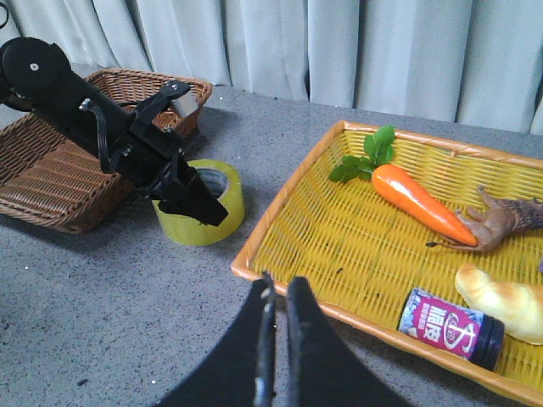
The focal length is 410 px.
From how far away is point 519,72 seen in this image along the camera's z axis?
58.9 centimetres

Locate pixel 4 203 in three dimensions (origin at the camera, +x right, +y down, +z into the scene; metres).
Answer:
(-0.312, 0.011, 0.484)

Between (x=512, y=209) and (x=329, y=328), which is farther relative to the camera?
(x=512, y=209)

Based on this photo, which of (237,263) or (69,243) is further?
(69,243)

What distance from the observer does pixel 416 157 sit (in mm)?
535

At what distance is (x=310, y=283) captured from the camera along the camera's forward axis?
0.441 metres

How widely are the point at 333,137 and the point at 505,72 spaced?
274 mm

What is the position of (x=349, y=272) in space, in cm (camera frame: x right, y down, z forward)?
(8.0, 8.5, 45.1)

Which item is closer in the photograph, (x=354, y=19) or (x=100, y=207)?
(x=100, y=207)

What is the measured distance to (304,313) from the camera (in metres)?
0.090

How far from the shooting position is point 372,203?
20.82 inches

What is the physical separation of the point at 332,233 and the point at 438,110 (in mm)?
320

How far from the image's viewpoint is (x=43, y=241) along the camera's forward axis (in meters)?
0.527

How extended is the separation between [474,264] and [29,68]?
46.8cm

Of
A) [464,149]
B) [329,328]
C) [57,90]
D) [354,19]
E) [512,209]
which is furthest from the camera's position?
[354,19]

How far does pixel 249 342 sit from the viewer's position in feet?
0.263

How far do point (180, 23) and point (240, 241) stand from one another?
44.6 cm

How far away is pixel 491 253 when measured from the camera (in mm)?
460

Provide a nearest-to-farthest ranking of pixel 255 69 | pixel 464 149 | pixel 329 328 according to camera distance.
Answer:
1. pixel 329 328
2. pixel 464 149
3. pixel 255 69

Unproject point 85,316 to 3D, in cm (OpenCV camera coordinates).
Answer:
(-19.9, 12.8, 44.1)

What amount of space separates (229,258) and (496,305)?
276 millimetres

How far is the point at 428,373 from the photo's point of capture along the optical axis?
0.371m

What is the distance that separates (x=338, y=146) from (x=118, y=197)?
0.299 meters
